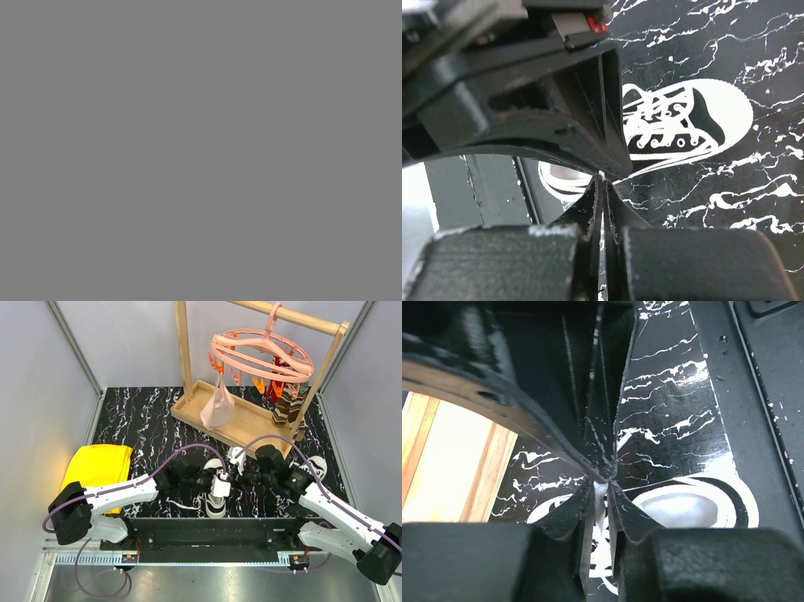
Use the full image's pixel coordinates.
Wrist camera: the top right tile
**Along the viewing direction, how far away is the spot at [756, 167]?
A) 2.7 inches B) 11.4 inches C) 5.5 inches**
B)

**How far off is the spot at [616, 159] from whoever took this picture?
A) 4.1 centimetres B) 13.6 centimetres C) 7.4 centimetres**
B)

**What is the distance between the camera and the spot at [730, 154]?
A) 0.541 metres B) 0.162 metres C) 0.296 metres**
C)

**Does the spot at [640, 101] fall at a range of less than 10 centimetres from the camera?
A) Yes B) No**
B)

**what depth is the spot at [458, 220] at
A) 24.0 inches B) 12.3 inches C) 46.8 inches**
B)

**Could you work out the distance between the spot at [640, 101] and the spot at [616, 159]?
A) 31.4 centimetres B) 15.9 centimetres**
B)

